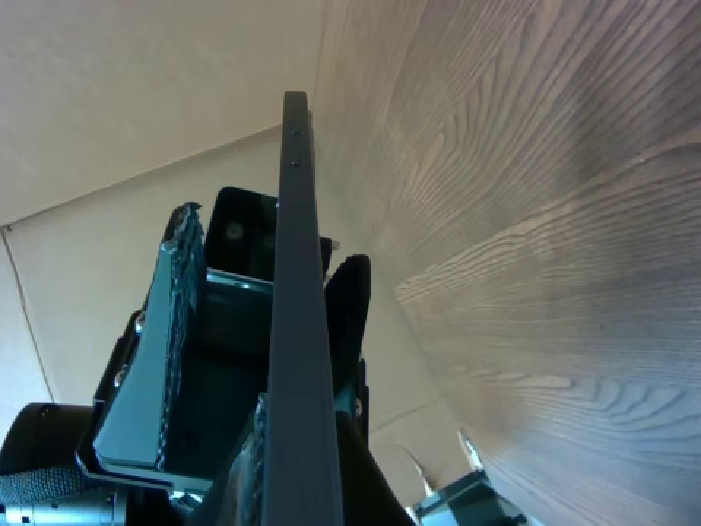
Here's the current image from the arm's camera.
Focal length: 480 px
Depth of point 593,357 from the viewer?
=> 43.5 cm.
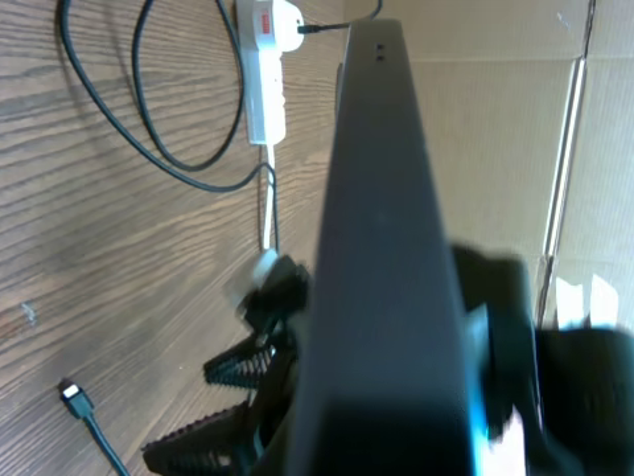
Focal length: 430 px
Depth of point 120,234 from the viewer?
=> 32.5 cm.
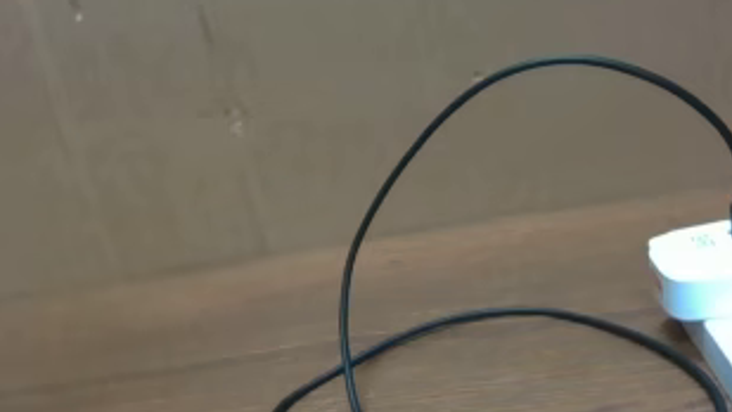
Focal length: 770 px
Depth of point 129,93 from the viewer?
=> 61.7 cm.
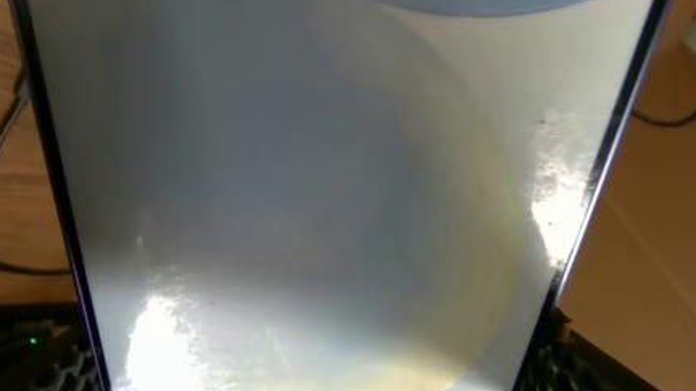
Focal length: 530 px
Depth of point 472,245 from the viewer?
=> 8.5 cm.
